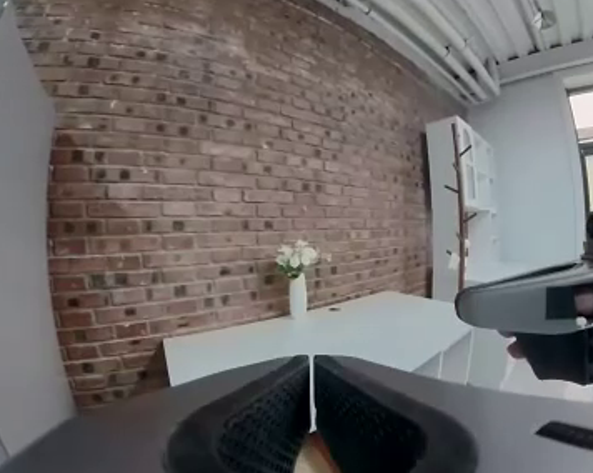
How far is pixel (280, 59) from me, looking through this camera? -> 109.6 centimeters
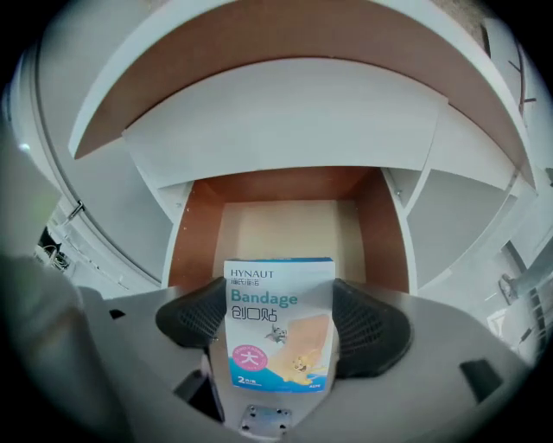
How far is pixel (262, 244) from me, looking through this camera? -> 23.7 centimeters
